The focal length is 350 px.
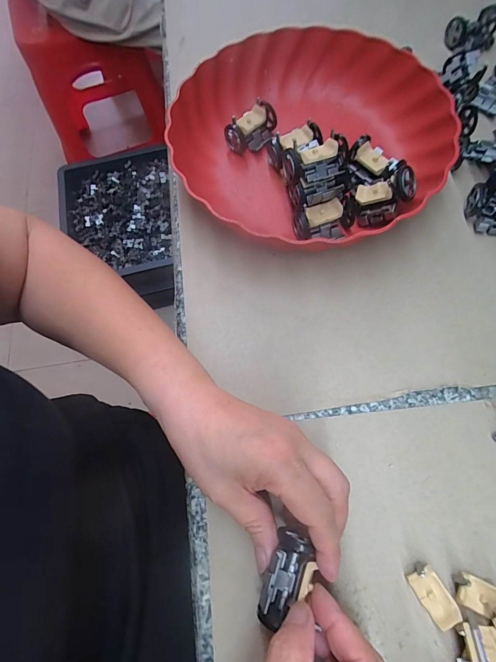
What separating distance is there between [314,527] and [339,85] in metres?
0.415

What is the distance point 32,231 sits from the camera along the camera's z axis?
0.897ft

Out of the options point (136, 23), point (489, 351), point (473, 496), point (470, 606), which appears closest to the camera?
point (470, 606)

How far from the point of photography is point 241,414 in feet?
0.689

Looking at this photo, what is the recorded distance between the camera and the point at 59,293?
0.260 metres

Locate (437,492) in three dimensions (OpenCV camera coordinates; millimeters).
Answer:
(132, 112, 243)

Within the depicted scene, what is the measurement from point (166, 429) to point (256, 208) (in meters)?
0.221

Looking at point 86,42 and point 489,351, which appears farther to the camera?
point 86,42

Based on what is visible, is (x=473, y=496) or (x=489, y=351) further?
(x=489, y=351)

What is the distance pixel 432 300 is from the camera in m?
0.295

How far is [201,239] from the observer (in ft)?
1.067

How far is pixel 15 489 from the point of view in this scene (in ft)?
0.577

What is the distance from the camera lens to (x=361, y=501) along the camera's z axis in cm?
24.3

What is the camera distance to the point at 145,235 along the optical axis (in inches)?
39.13

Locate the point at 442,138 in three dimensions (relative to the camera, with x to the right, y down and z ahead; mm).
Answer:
(170, -168, 306)

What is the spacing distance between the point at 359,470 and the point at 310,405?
0.184 ft

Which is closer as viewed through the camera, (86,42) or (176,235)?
(176,235)

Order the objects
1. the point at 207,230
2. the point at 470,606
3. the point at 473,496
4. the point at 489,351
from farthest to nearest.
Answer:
the point at 207,230 → the point at 489,351 → the point at 473,496 → the point at 470,606

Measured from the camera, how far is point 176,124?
0.322 metres

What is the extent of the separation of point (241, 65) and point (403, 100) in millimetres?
167

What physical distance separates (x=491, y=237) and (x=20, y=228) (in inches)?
15.46

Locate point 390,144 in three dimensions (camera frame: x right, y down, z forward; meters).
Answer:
(0.145, -0.189, 0.355)

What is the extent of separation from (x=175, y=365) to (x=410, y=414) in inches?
6.94
